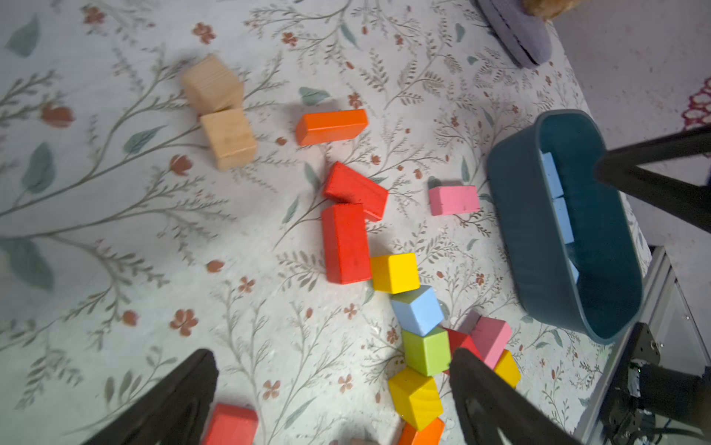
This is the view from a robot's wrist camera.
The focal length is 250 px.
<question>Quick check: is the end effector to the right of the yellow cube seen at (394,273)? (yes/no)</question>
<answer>No.</answer>
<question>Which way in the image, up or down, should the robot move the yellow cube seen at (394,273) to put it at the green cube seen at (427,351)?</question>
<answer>Down.</answer>
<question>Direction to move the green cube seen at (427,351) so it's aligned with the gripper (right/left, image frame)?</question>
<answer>Left.</answer>
